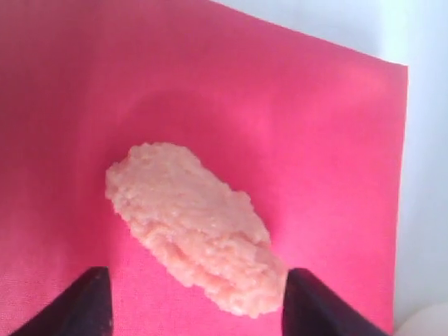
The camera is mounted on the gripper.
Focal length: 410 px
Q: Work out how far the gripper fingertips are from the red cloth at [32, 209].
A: 5.6 cm
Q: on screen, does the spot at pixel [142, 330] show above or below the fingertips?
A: below
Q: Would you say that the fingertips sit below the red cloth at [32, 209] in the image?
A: yes
